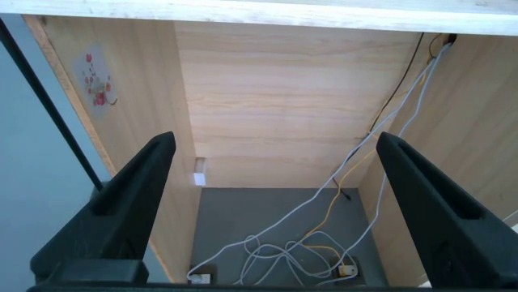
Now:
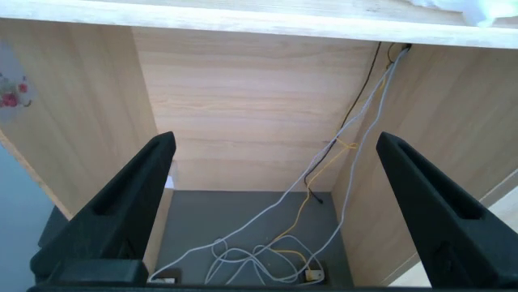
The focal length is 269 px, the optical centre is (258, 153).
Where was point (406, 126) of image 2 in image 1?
[449, 121]
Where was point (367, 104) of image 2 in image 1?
[403, 99]
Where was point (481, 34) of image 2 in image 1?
out of view
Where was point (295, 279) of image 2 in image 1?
[329, 274]
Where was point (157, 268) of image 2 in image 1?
[194, 264]
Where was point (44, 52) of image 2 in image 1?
[119, 54]
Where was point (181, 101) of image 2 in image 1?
[218, 100]
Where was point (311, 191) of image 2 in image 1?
[340, 188]
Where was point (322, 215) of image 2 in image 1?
[351, 211]
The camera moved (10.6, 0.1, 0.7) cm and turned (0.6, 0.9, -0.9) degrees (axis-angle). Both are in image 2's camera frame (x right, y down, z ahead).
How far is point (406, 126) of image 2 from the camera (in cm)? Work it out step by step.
In image 1: (449, 121)
Lens distortion: small
Corrected for the turn = (449, 121) rotated by (-0.6, -0.9, 0.9) degrees = (443, 127)
Shift in x = 443 - 406 = 37 px
Pixels from centre = 443 - 258 = 185 px
Depth = (focal length * move right - pixels from centre * move ahead) / shift = (269 * 10.6 - 185 * 0.7) / 37 = (2851.4 - 129.5) / 37 = 2721.9 / 37 = 73.6 cm
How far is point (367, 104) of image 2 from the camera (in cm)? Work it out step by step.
In image 1: (403, 99)
Lens distortion: small
Corrected for the turn = (403, 99) rotated by (-0.6, -0.9, 0.9) degrees = (398, 105)
Shift in x = 398 - 367 = 31 px
Pixels from centre = 398 - 258 = 140 px
Depth = (focal length * move right - pixels from centre * move ahead) / shift = (269 * 10.6 - 140 * 0.7) / 31 = (2851.4 - 98) / 31 = 2753.4 / 31 = 88.8 cm
